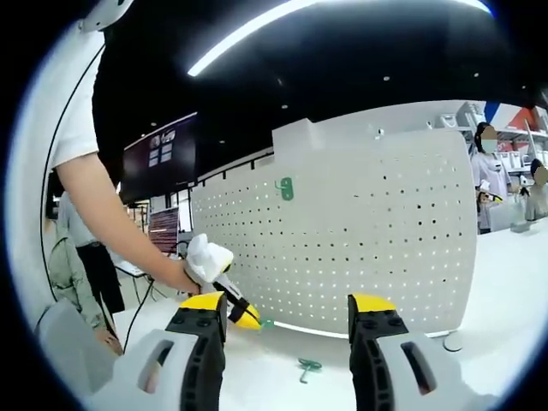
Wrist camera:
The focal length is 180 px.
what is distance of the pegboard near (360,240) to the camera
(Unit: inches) 11.1
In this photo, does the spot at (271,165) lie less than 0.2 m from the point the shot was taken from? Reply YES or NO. NO.
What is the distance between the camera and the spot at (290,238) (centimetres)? 35.1
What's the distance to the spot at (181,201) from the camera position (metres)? 5.103
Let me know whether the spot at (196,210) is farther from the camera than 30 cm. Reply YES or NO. YES.
